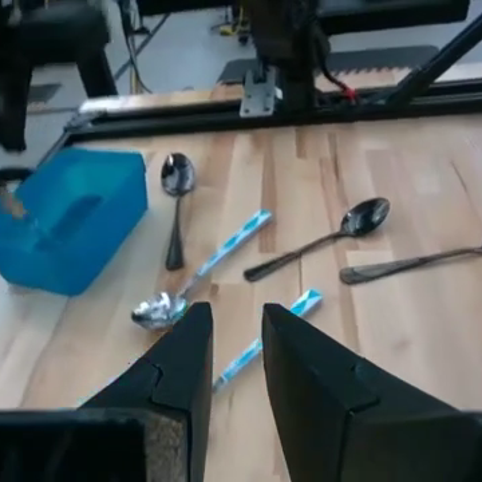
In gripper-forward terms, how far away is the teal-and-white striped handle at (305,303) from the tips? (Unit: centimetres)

23.9 cm

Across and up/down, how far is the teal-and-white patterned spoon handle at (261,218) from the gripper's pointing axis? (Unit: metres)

right: 0.058 m, down: 0.079 m

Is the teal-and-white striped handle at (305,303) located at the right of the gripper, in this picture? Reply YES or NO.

YES

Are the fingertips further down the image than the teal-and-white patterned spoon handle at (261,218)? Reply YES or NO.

YES

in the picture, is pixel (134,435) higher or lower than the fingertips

lower

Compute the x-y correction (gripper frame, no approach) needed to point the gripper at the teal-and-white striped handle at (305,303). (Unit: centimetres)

right: 8.2 cm, down: 12.0 cm

